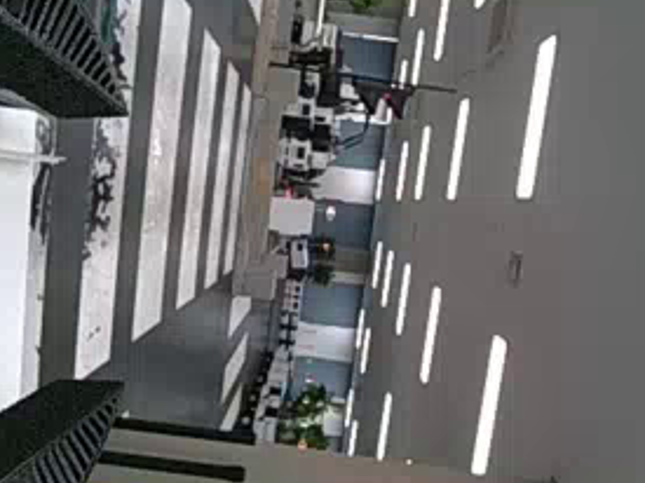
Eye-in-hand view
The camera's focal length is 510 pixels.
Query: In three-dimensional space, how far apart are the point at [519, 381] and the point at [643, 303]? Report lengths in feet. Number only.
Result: 4.8
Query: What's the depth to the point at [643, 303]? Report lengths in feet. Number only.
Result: 8.2
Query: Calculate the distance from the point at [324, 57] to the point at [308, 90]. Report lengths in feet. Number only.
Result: 2.1
